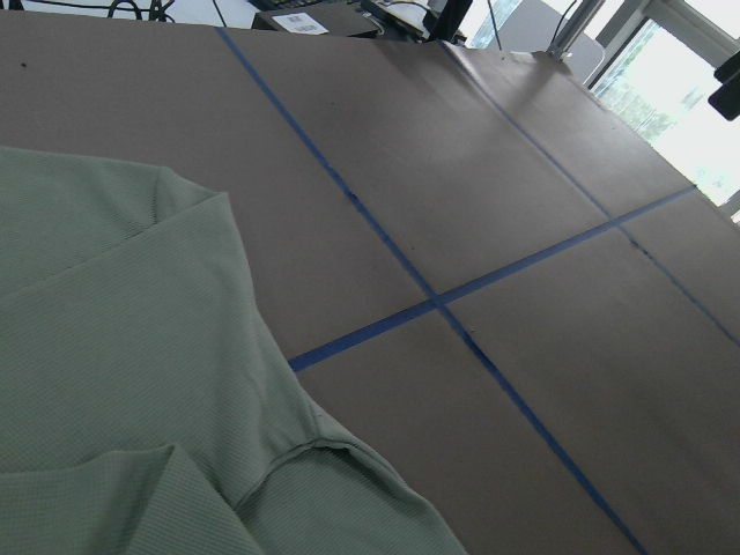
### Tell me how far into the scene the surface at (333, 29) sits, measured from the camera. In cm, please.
It's 80.9 cm away.

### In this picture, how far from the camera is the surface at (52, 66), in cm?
Estimated at 44.0 cm.

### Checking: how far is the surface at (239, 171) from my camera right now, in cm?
I'd estimate 46.0 cm.

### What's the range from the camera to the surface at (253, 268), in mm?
Maybe 399 mm.

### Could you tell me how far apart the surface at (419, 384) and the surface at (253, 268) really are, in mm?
Best guess: 149 mm.

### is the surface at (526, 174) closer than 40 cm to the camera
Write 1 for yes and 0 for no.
0

